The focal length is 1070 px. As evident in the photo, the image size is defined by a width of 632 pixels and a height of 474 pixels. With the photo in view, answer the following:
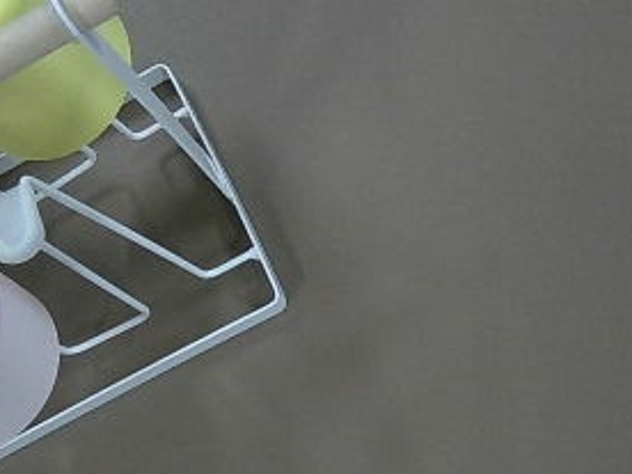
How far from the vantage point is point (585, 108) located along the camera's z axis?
0.478 meters

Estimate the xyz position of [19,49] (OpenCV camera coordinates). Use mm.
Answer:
(-91, -57, 338)

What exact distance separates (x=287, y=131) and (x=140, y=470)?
169 mm

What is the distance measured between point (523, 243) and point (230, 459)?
0.160 meters

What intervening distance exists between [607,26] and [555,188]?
0.258ft

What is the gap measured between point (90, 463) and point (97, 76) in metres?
0.176

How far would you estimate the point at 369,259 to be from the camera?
0.478m

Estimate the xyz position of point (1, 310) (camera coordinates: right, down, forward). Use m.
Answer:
(-0.110, 0.026, 0.373)

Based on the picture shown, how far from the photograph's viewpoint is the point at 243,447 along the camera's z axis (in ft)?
1.528

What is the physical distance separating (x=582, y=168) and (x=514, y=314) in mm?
72

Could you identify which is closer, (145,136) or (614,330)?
(614,330)

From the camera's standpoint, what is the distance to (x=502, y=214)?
1.549 feet

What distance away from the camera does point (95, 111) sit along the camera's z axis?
16.69 inches

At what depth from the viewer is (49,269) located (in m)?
0.507

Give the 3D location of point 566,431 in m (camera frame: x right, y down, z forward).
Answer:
(0.106, 0.082, 0.441)

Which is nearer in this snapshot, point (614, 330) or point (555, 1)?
point (614, 330)

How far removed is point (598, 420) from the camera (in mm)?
440

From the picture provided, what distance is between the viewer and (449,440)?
44.9 centimetres

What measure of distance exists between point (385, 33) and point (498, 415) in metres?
0.185

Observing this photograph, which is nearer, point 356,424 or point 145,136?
point 356,424

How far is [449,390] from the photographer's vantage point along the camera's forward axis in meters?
0.455
